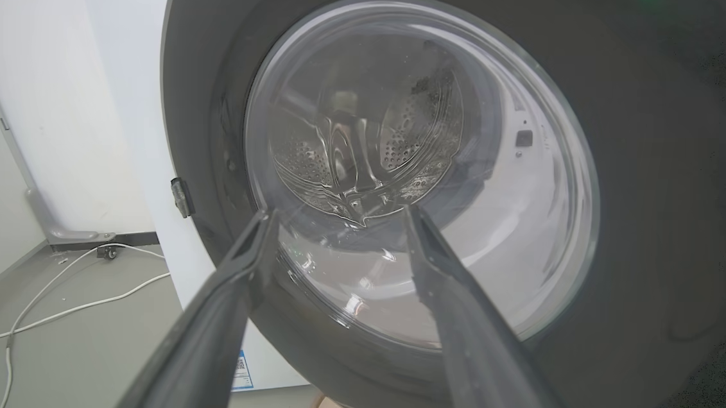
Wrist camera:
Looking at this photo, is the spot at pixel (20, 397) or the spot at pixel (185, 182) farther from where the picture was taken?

the spot at pixel (20, 397)

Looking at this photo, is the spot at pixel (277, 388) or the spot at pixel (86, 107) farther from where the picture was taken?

the spot at pixel (86, 107)

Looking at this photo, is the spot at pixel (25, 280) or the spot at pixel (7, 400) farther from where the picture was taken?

the spot at pixel (25, 280)

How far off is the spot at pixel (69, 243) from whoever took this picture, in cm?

99.1 cm

